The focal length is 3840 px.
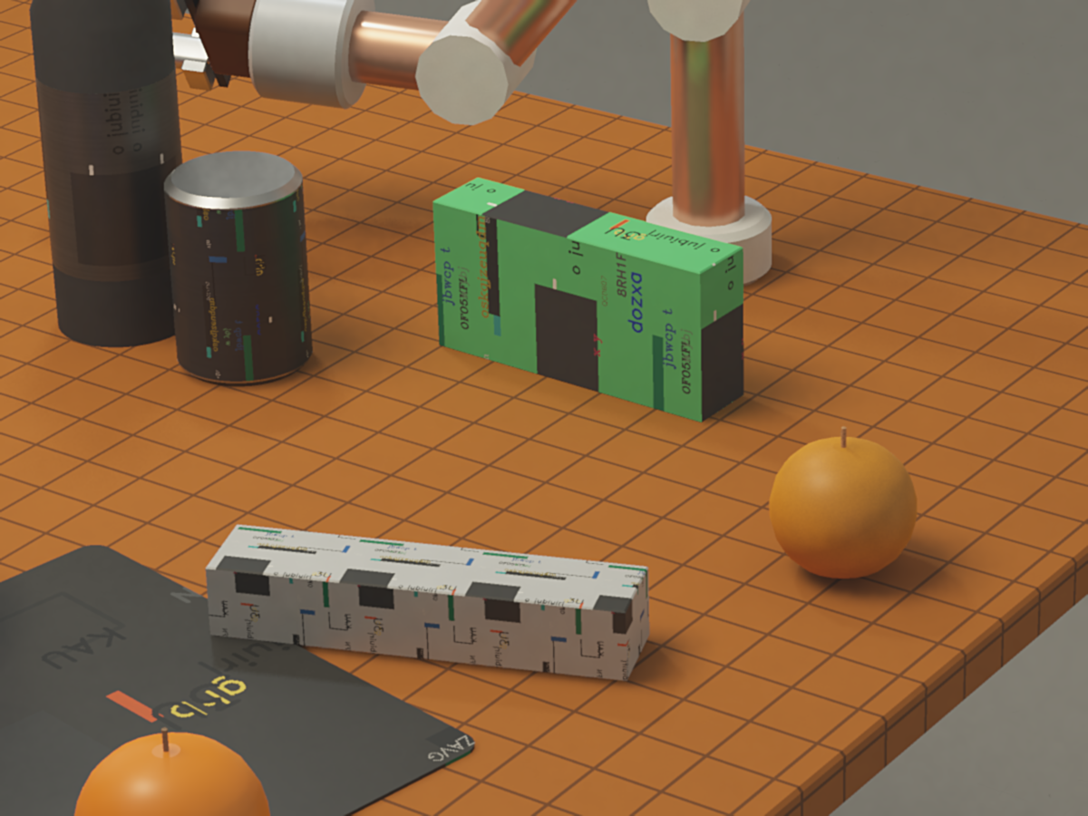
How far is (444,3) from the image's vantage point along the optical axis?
5.010 m

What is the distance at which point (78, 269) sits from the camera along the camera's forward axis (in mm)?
2102

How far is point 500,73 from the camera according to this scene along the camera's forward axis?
7.040 feet

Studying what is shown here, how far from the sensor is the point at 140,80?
2.055 m

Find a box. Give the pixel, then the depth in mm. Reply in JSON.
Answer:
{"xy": [430, 602], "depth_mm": 1777}

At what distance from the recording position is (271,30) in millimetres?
2168

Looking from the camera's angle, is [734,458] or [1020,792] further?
[1020,792]

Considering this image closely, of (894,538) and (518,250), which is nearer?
(894,538)

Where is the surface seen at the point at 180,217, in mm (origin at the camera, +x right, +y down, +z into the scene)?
(-192, -101, 2032)

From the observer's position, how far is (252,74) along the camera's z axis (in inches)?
85.87

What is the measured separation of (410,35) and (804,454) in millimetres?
450

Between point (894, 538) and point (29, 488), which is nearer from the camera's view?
point (894, 538)

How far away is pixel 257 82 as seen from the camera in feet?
7.168

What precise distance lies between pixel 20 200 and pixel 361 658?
609 mm

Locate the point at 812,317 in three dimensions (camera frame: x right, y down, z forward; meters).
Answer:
(0.149, -0.050, 2.127)

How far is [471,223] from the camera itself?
2058 mm

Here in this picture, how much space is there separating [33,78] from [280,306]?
50.7 centimetres

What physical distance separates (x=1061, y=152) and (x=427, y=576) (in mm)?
2811
